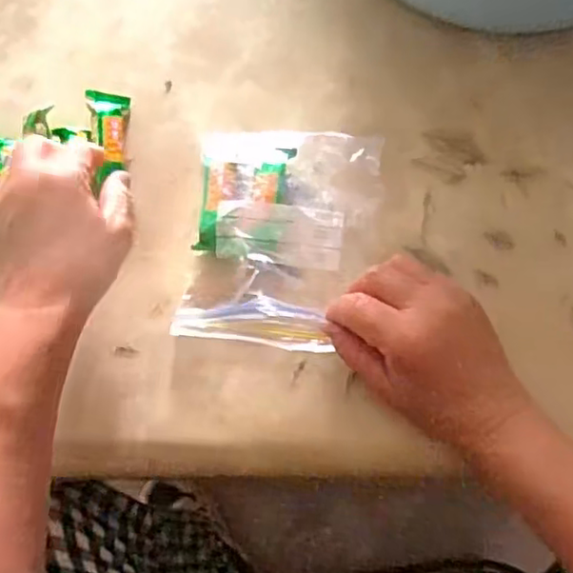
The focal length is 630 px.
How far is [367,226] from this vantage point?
41.6 cm

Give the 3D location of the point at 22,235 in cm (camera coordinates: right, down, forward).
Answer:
(-14.3, -2.8, 33.6)

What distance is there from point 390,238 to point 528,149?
4.95 inches

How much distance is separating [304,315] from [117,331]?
124mm

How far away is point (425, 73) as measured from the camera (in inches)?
18.71

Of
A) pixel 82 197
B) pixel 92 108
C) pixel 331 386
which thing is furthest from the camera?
pixel 92 108

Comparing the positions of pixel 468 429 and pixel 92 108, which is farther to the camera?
pixel 92 108

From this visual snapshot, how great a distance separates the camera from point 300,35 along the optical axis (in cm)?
49.7

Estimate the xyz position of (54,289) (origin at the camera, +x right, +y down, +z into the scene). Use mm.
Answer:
(-122, 1, 329)

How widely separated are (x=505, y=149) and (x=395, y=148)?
8.0cm

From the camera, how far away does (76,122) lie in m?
0.460

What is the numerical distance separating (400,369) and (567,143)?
0.226 metres

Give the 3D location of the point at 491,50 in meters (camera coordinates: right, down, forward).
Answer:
(0.161, -0.185, 0.482)

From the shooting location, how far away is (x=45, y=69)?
0.486m

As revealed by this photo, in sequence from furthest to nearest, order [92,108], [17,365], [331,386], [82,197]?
[92,108], [331,386], [82,197], [17,365]

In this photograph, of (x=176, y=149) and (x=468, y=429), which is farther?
(x=176, y=149)

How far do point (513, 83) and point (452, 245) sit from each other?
5.68 inches

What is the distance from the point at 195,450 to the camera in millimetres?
394

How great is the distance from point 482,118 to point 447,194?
0.229ft

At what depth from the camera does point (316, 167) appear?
42.9cm

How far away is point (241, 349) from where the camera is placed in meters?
0.411

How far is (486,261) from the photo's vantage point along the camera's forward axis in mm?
432

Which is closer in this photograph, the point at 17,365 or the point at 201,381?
the point at 17,365
